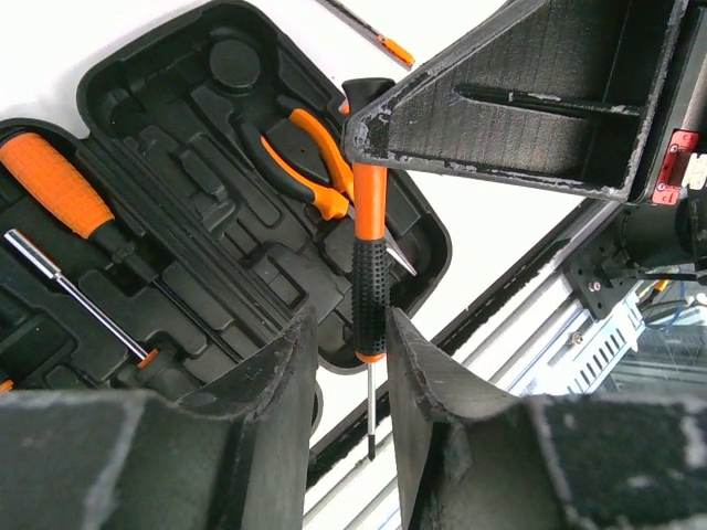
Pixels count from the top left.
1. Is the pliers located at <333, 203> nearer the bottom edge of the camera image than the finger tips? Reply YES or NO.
NO.
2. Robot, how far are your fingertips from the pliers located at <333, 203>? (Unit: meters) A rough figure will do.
About 0.17 meters.
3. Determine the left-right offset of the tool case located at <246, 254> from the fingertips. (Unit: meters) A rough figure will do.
Left by 0.07 meters.
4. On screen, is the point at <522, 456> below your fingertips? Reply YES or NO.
YES.
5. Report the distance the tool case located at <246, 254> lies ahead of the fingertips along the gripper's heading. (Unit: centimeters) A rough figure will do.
About 12 centimeters.
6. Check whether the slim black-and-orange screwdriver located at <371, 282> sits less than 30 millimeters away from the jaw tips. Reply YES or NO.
YES.
